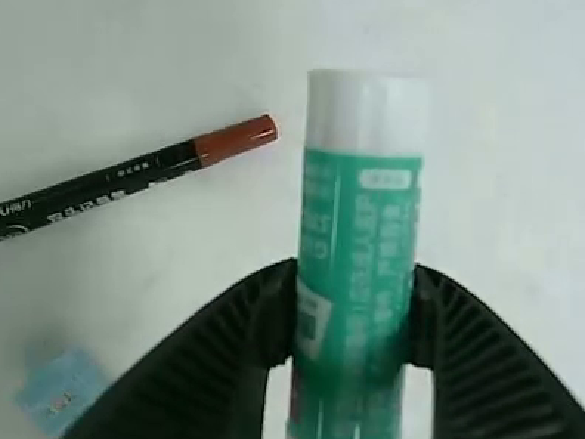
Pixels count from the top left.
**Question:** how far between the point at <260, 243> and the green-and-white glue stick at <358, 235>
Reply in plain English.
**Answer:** About 0.113 m, straight-line.

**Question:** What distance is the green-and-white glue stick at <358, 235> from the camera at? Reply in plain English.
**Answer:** I'd estimate 0.110 m.

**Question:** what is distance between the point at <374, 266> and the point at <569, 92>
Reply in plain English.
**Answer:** Around 0.145 m, point to point.

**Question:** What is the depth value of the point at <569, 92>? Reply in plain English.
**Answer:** 0.220 m or so.

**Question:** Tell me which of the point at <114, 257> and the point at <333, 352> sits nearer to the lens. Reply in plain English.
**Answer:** The point at <333, 352>.

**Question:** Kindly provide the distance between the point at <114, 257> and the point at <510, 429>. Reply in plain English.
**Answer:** It's about 0.158 m.

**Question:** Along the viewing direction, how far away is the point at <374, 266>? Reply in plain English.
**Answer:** It's roughly 0.112 m from the lens.

